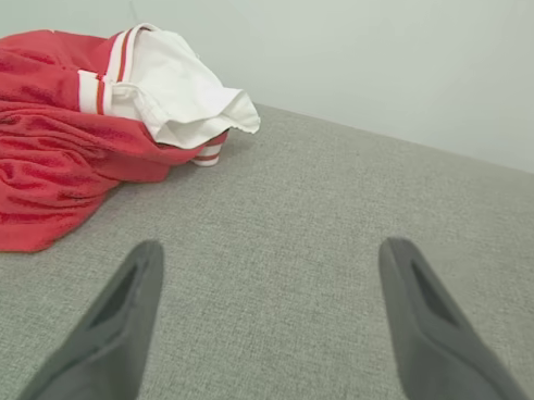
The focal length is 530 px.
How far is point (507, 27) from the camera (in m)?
0.575
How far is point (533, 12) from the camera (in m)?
0.563
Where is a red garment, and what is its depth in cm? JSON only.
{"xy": [44, 154], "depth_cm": 27.5}
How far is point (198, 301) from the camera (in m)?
0.259
